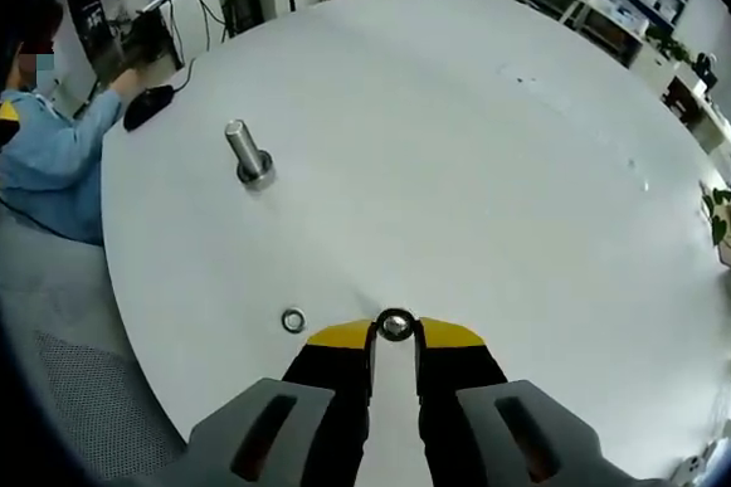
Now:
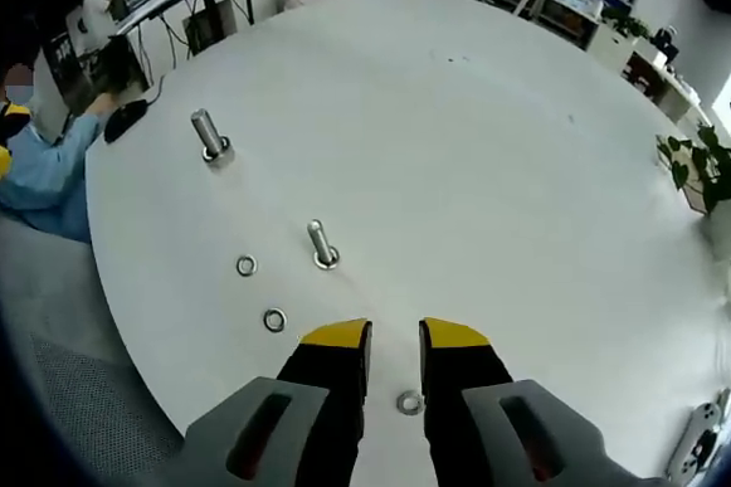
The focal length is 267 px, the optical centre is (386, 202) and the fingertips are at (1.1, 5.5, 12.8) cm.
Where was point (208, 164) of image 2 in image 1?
[243, 181]
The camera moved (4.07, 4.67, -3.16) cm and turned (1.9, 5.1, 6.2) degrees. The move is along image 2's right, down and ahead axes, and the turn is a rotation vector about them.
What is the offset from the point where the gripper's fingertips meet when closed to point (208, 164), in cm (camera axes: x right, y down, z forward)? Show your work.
Same point in image 1: (243, 181)
Lens distortion: too large to triangulate
Depth ≈ 23.8 cm
Right of the camera ≈ -19.1 cm
Down from the camera ≈ -4.2 cm
From the fingertips = (right, down, depth) - fingertips = (-19.1, -4.2, 23.8) - (1.1, 5.5, 12.8) = (-20.2, -9.7, 11.0) cm
Between the fingers? no
